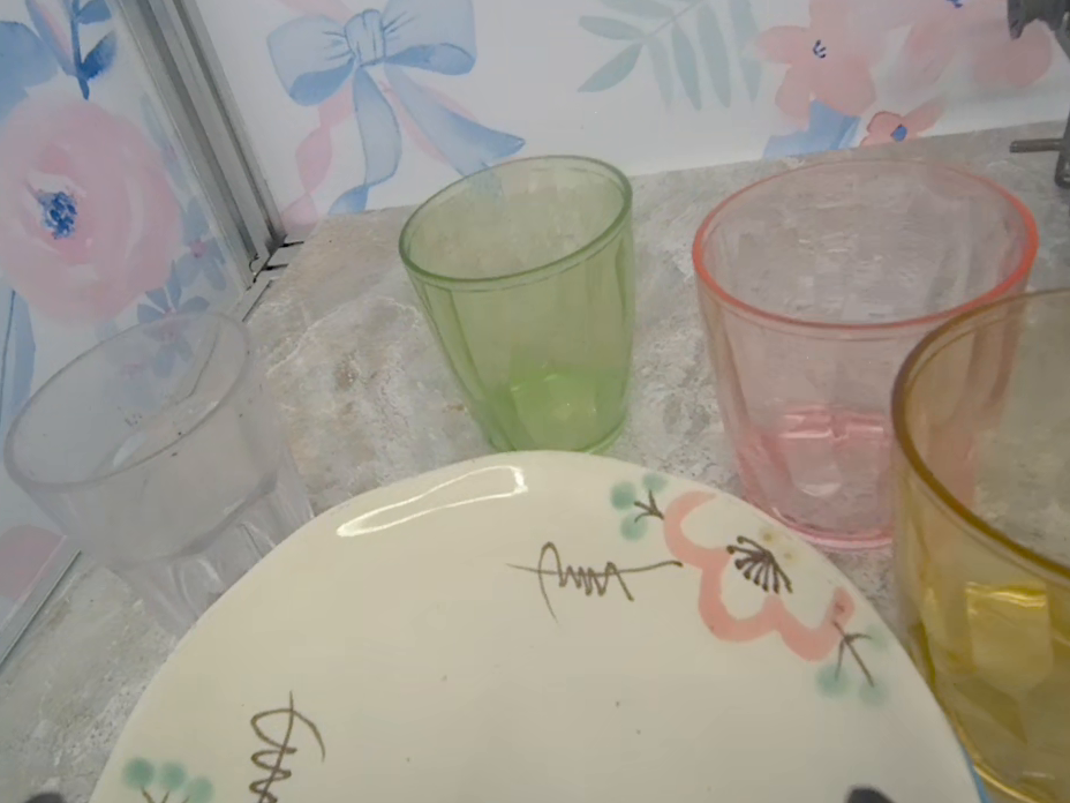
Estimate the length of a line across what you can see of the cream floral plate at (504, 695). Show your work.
True span ≈ 19.9 cm
Edge pixels: (110, 757), (965, 757)
Apparent span = 965 − 110 = 855 px
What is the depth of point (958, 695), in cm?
16.8
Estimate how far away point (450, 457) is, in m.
0.324
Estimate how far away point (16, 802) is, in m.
0.253
